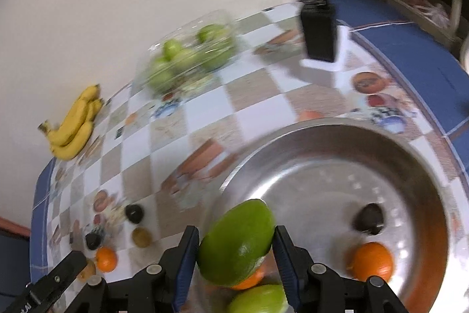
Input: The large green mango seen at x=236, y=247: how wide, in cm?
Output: 3.5 centimetres or so.
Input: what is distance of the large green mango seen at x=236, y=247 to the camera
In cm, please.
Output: It's about 10.0 centimetres away.
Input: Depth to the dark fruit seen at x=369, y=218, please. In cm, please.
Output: Roughly 13.7 centimetres from the viewpoint.
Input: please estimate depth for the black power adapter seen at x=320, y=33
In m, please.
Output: It's 0.155 metres away.
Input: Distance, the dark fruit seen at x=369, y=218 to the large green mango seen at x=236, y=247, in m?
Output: It's about 0.115 metres.
